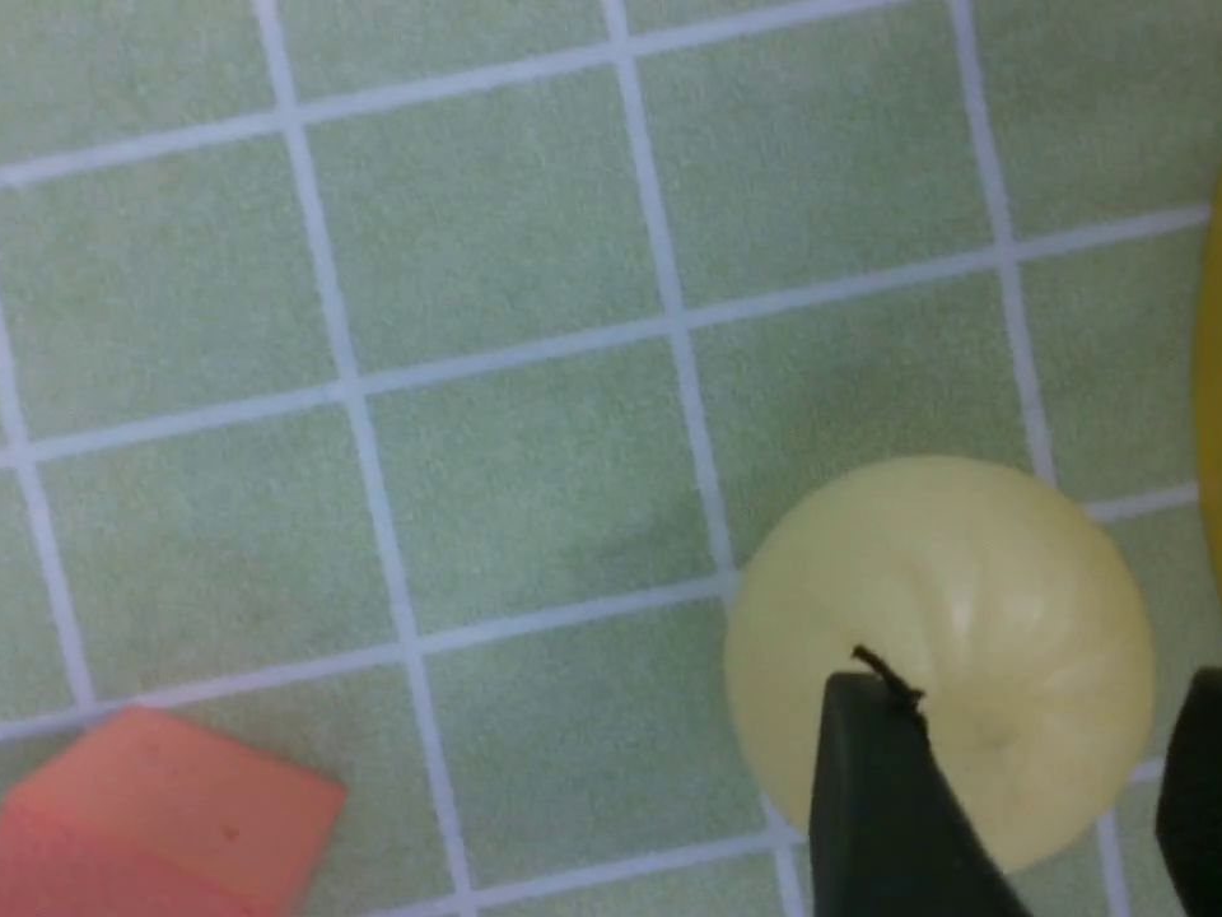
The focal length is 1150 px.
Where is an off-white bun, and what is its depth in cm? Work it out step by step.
Position in the image: (933, 562)
Opposite edges: (733, 613), (1152, 699)
Apparent size = √((1152 - 733)² + (699 - 613)²) = 428 px
Real size ≈ 5.1 cm
Depth = focal length × real size / apparent size = 1150 × 5.1 / 428 = 13.7 cm
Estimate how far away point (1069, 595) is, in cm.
13.7
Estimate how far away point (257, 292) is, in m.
0.17
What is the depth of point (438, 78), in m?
0.17
